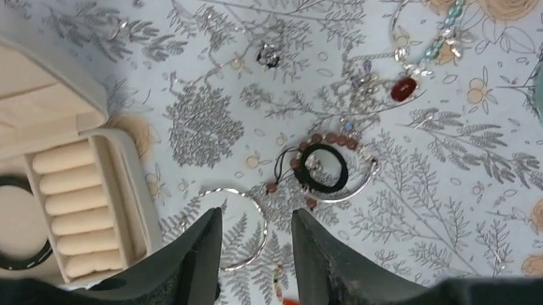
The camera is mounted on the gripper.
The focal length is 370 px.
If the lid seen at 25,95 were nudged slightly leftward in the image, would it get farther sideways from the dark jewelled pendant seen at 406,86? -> Yes.
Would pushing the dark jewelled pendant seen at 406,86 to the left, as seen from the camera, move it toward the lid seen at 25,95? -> Yes.
